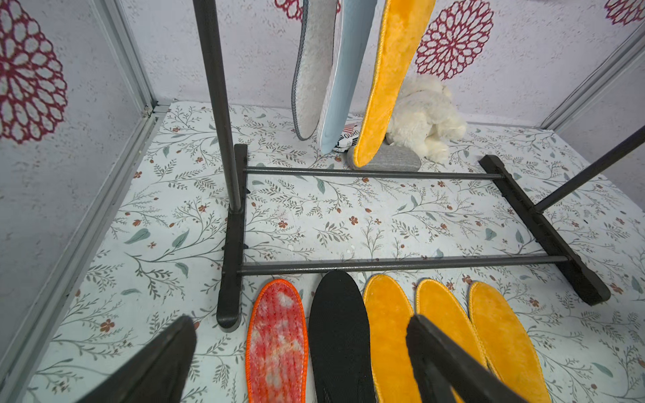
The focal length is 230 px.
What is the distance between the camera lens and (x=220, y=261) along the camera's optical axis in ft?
1.077

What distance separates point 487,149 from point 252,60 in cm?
66.9

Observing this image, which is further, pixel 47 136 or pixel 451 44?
pixel 451 44

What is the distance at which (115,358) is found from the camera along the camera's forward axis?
0.252m

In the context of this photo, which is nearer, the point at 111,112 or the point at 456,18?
the point at 111,112

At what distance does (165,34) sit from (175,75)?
8.2 cm

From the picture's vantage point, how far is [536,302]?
0.345 meters

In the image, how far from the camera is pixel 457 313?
0.313 m

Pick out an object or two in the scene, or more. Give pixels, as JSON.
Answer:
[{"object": "pale blue insole", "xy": [343, 70]}, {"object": "grey insole", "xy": [314, 63]}]

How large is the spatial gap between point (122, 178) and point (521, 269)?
2.409 feet

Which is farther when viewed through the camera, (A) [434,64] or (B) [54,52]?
(A) [434,64]

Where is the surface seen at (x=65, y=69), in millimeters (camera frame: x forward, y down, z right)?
(357, -196, -385)

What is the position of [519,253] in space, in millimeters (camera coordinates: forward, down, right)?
(399, 89, 379)

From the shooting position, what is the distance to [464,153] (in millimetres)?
593

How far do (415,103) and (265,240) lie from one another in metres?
0.418

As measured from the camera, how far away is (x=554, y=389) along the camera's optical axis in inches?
11.06

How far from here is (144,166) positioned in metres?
0.417

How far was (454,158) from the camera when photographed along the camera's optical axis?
57.1cm
